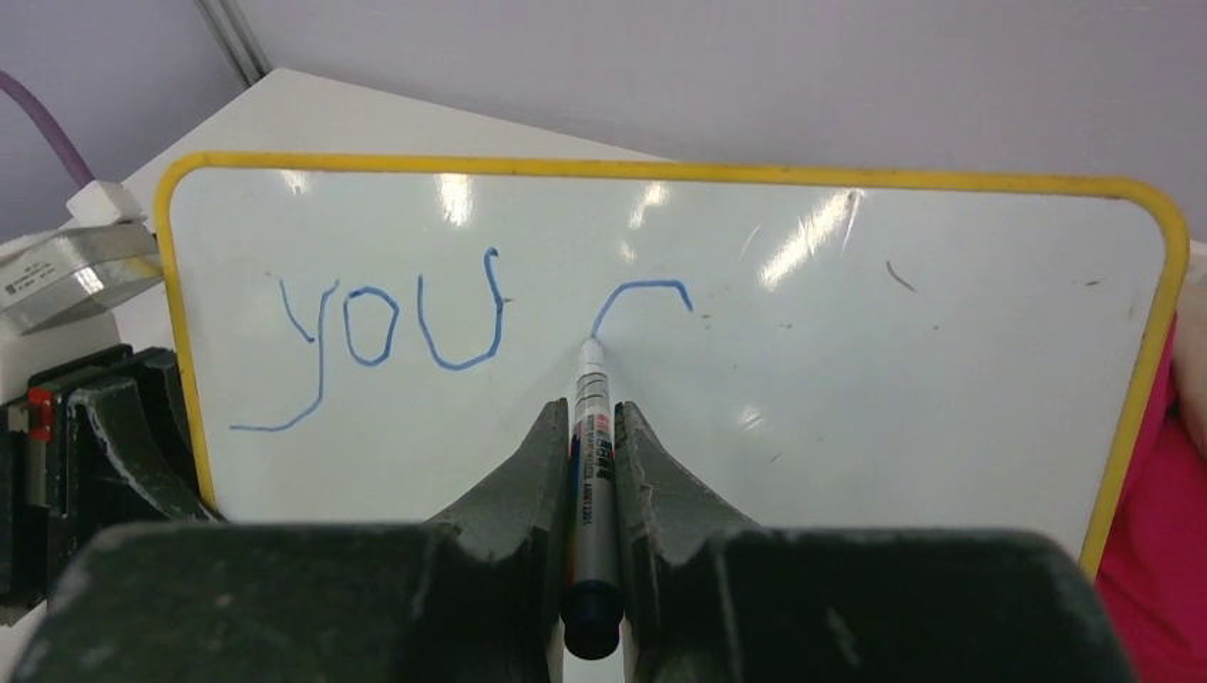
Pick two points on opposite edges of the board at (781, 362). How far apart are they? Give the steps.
Actual span ≈ 35.3 cm
Edges: (175, 337), (1152, 378)
Apparent span = sqrt((1152 - 175)^2 + (378 - 337)^2) = 978 px
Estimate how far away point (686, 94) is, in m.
0.541
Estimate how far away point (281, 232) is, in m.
0.230
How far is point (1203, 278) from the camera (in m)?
0.375
